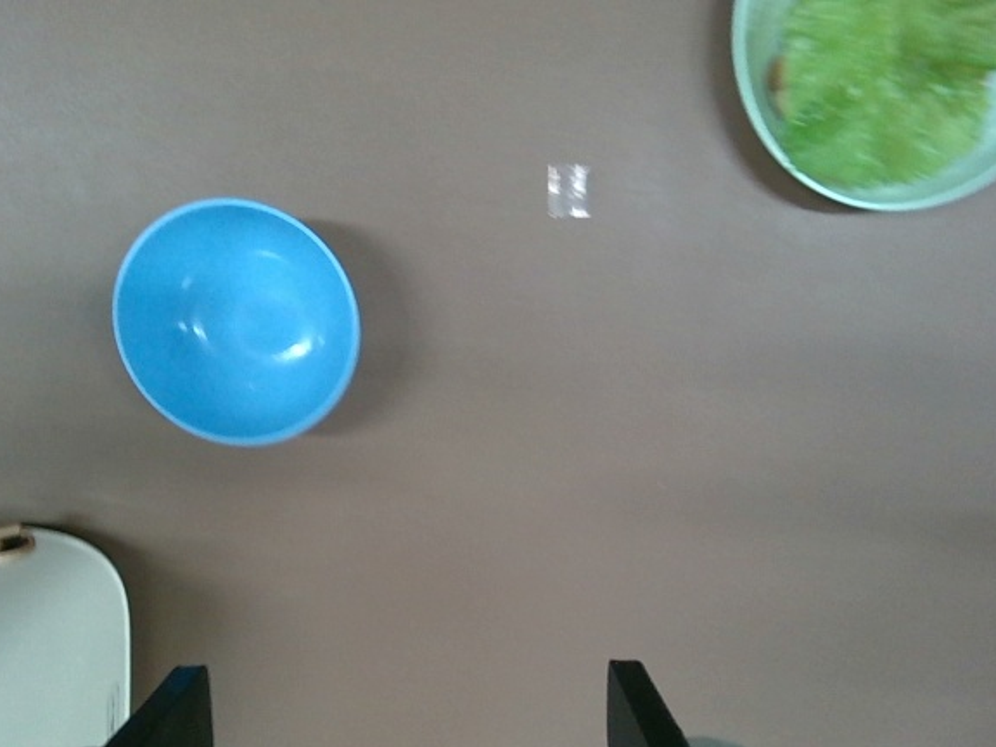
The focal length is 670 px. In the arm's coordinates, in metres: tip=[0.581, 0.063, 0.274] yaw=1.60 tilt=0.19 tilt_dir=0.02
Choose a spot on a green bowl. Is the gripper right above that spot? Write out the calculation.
Green bowl: at (754, 26)
Spot straight below the gripper: (438, 400)
Offset right in the image: about 0.178 m
Offset up in the image: about 0.212 m
Image right, in the arm's axes = (cos(yaw), sin(yaw)) = (cos(1.60), sin(1.60)) = (-0.029, 1.000)
Image up, in the arm's axes = (-sin(yaw), cos(yaw)) = (-1.000, -0.029)
Move = offset right * image right + offset up * image up = 0.178 * (-0.029, 1.000) + 0.212 * (-1.000, -0.029) = (-0.217, 0.172) m
Goal = tip + move = (0.581, 0.063) + (-0.217, 0.172) = (0.364, 0.235) m
Length of the move = sqrt((-0.217)^2 + 0.172^2) = 0.277 m
Lined up (within 0.02 m)? 0.277 >= 0.02, so no
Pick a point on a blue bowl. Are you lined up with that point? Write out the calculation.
Blue bowl: at (236, 320)
Spot straight below the gripper: (438, 400)
Offset right in the image: about -0.123 m
Offset up in the image: about 0.056 m
Image right, in the arm's axes = (cos(yaw), sin(yaw)) = (cos(1.60), sin(1.60)) = (-0.029, 1.000)
Image up, in the arm's axes = (-sin(yaw), cos(yaw)) = (-1.000, -0.029)
Move = offset right * image right + offset up * image up = -0.123 * (-0.029, 1.000) + 0.056 * (-1.000, -0.029) = (-0.052, -0.125) m
Goal = tip + move = (0.581, 0.063) + (-0.052, -0.125) = (0.529, -0.062) m
Length of the move = sqrt((-0.052)^2 + (-0.125)^2) = 0.135 m
Lined up (within 0.02 m)? 0.135 >= 0.02, so no
